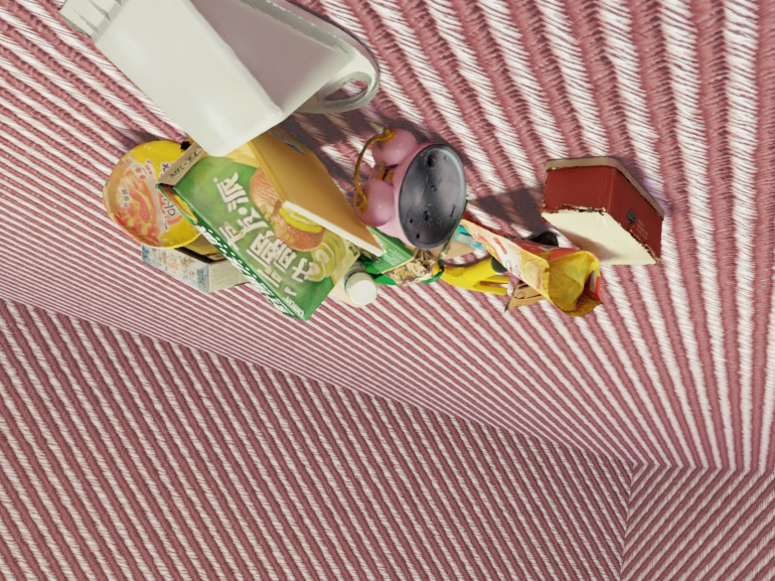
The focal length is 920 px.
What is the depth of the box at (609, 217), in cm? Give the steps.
Edge pixels: (540, 213), (664, 213)
Real span across the view ≈ 13.7 cm
Span in pixels = 664 − 540 = 124 px
Distance = focal length × real span ÷ span in pixels = 920 × 13.7 ÷ 124 = 101.6 cm
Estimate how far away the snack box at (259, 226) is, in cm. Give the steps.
Edge pixels: (188, 144), (331, 291)
Real span across the view ≈ 24.1 cm
Span in pixels = √((331 − 188)² + (291 − 144)²) = 205 px
Distance = focal length × real span ÷ span in pixels = 920 × 24.1 ÷ 205 = 108.2 cm
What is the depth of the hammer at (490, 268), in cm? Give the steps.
Edge pixels: (426, 282), (558, 237)
Real span across the view ≈ 20.3 cm
Span in pixels = √((558 − 426)² + (282 − 237)²) = 139 px
Distance = focal length × real span ÷ span in pixels = 920 × 20.3 ÷ 139 = 134.4 cm
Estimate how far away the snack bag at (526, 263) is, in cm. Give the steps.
Edge pixels: (461, 224), (600, 270)
Real span across the view ≈ 17.6 cm
Span in pixels = √((600 − 461)² + (270 − 224)²) = 146 px
Distance = focal length × real span ÷ span in pixels = 920 × 17.6 ÷ 146 = 110.9 cm
